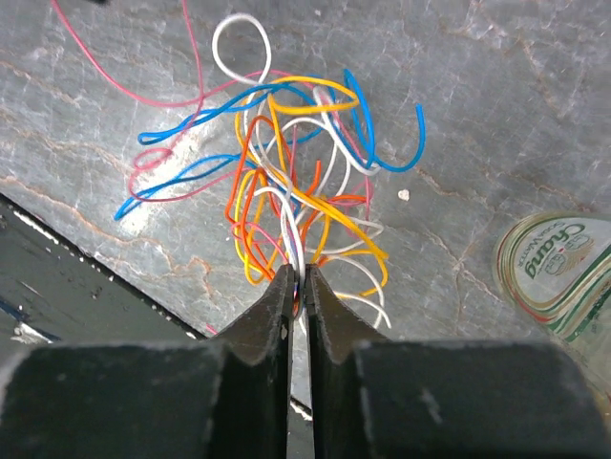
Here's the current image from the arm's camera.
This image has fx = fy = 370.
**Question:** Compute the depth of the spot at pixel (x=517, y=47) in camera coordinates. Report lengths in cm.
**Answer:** 20.4 centimeters

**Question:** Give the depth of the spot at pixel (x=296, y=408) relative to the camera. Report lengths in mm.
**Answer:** 253 millimeters

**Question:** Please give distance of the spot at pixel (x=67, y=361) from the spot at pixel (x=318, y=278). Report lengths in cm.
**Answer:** 10.0 centimeters

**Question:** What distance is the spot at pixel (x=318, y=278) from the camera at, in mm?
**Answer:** 129 millimeters

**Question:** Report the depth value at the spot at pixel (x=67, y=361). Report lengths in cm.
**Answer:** 3.3 centimeters

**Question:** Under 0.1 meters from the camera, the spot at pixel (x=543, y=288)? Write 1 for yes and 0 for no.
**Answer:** 0

